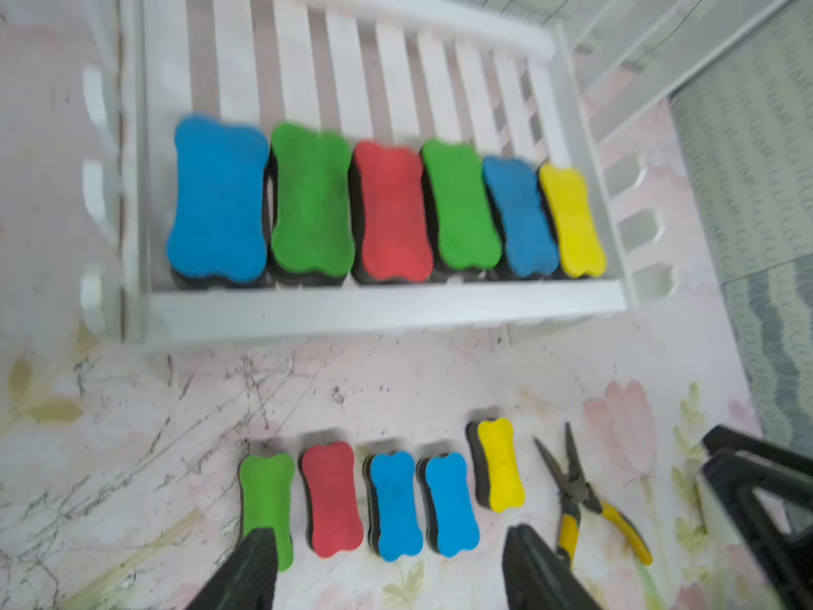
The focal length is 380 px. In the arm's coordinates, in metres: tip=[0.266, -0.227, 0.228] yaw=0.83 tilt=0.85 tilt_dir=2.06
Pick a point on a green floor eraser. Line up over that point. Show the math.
Green floor eraser: pixel (267, 500)
Where the gripper would land: (290, 496)
Gap right in the image ≈ -0.014 m
Gap up in the image ≈ -0.002 m
Image right, in the arm's axes = (cos(yaw), sin(yaw)) = (cos(0.83), sin(0.83)) = (0.675, 0.738)
Image up, in the arm's axes = (-sin(yaw), cos(yaw)) = (-0.738, 0.675)
Move = gap right × image right + gap up × image up = -0.014 × (0.675, 0.738) + (-0.002) × (-0.738, 0.675) = (-0.008, -0.012) m
New position = tip + move = (0.266, -0.227) + (-0.008, -0.012) = (0.258, -0.239) m
Length of the move = √((-0.008)² + (-0.012)²) = 0.014 m
Already lined up (within 0.02 m)? 0.014 < 0.02, so yes
